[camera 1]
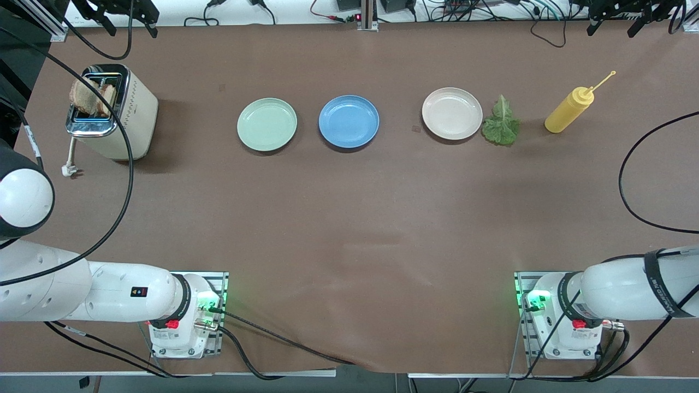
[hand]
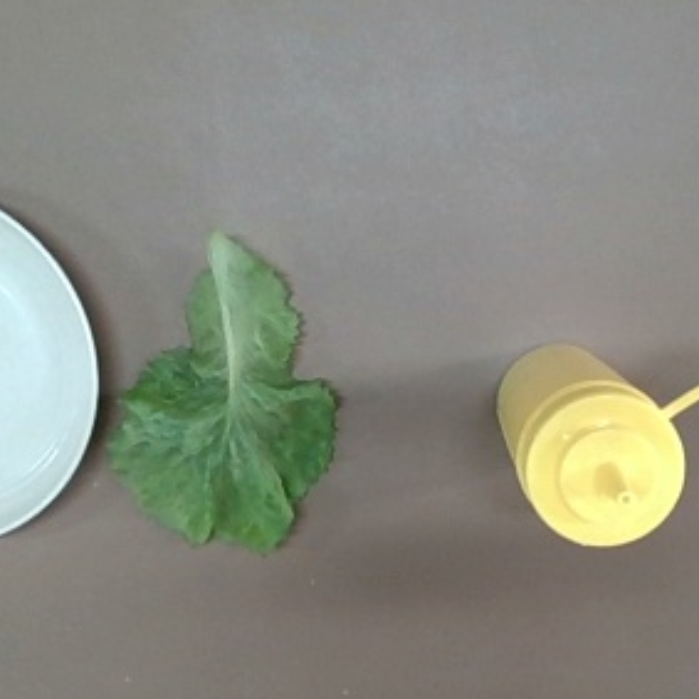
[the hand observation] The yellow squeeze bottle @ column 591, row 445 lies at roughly 0.36 meters from the camera.
